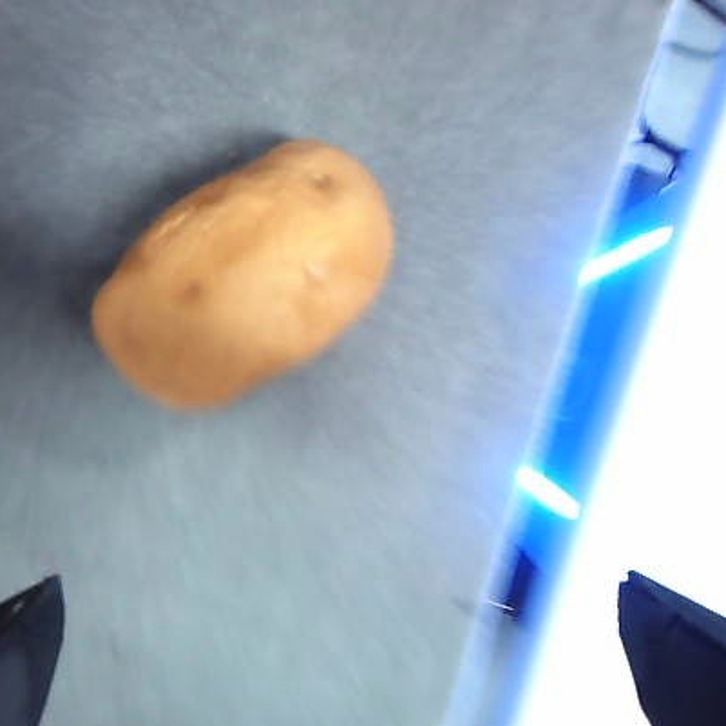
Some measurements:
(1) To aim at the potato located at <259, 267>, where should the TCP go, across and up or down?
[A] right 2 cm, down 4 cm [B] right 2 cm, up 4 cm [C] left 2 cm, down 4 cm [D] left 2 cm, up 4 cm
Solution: [D]
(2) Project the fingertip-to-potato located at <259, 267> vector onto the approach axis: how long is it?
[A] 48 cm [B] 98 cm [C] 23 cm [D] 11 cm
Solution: [D]
